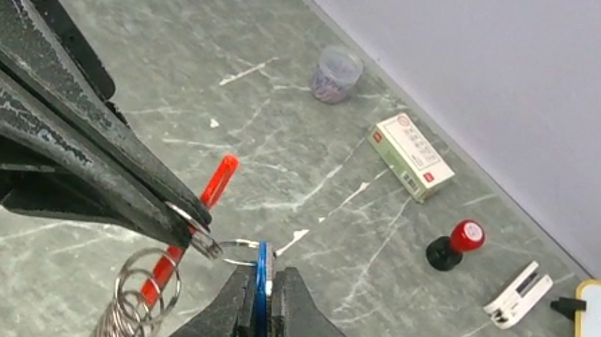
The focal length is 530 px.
Width of the small box greater than 10 cm?

no

Checking: how far is the white clip from my camera right now? Answer in cm.

65.0

Need to know how long the small box is before moving on. Answer in cm.

11.3

How far does the small box lie from the point of view of this shot? Answer in cm.

68.9

